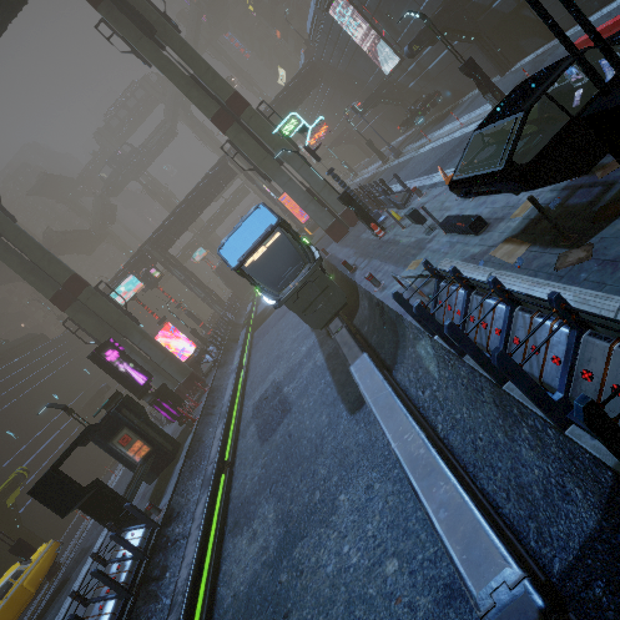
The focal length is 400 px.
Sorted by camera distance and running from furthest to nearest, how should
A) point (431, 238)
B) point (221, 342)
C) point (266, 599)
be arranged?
point (221, 342), point (431, 238), point (266, 599)

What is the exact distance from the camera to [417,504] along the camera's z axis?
7.15 metres

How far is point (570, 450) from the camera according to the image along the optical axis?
4.76m

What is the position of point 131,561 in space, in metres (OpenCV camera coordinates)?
(-5.12, 7.15, 11.79)

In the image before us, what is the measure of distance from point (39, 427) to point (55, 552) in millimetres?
17749

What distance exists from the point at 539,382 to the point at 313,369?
36.0 feet

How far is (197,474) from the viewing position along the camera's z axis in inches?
625

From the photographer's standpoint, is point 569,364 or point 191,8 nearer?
point 569,364

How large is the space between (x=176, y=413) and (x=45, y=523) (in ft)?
46.0

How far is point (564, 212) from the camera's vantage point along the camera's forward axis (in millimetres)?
7694

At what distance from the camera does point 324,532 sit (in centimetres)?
852

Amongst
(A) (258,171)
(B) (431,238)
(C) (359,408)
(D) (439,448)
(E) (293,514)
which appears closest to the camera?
(D) (439,448)

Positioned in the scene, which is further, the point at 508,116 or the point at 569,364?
the point at 508,116

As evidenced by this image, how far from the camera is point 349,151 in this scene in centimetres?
5751

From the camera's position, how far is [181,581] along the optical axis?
400 inches

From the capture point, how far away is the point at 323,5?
30755 millimetres

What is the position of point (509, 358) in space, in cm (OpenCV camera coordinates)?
(212, 50, 438)

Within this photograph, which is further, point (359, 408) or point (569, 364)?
point (359, 408)

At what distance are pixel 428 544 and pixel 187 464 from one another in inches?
484

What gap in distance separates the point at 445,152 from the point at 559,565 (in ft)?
59.2

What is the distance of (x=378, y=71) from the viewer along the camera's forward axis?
32057 millimetres

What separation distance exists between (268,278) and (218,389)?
32.6 feet

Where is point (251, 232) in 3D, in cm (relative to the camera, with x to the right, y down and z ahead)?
(-220, -291, 1458)
